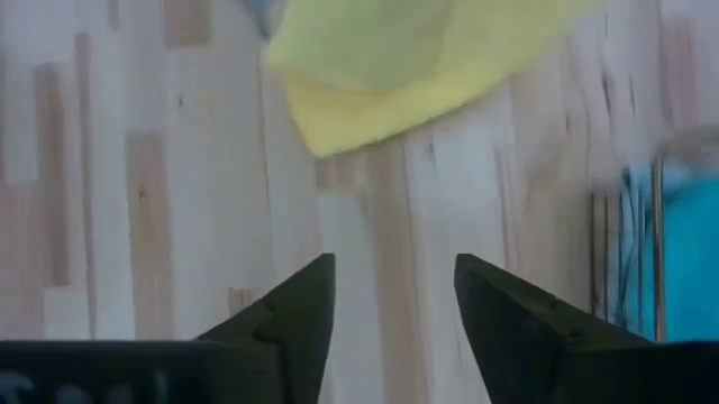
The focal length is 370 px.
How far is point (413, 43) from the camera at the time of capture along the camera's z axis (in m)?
0.320

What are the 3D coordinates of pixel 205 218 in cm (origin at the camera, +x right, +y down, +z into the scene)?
(-14.1, 1.3, 32.7)

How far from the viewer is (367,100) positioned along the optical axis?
0.321 m

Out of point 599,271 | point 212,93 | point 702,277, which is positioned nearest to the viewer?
point 702,277

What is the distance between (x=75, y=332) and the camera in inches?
13.02

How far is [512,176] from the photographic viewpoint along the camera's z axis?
12.23 inches

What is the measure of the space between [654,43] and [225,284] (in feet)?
1.398

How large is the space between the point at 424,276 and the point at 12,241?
38.3cm

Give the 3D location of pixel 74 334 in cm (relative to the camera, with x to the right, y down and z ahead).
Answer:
(-26.3, 12.0, 33.1)

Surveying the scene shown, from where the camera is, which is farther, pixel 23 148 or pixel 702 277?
pixel 23 148

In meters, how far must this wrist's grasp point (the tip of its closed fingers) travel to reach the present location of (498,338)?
0.037

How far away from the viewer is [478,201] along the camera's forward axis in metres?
0.312

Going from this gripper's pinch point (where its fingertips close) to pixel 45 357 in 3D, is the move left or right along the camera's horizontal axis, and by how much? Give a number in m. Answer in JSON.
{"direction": "left", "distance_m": 0.041}

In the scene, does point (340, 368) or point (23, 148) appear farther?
point (23, 148)

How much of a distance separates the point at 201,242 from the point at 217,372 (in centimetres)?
31.6

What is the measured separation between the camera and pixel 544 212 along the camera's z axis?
308mm

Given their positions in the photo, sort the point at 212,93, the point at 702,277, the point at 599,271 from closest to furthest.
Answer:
1. the point at 702,277
2. the point at 599,271
3. the point at 212,93

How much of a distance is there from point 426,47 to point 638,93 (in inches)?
7.26

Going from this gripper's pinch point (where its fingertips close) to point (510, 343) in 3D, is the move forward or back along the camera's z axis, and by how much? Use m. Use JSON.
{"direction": "back", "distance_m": 0.035}

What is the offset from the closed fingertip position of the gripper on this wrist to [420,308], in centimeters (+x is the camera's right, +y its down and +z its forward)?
(4.0, 7.1, 20.2)

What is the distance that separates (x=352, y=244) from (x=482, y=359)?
0.770 feet

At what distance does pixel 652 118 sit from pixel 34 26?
1.866 feet

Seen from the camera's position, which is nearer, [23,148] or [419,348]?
[419,348]

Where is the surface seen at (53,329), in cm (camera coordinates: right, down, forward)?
(-28.4, 11.6, 33.2)

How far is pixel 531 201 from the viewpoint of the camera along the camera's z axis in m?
0.309

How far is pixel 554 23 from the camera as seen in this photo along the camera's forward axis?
31.3 centimetres

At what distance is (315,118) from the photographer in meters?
0.323
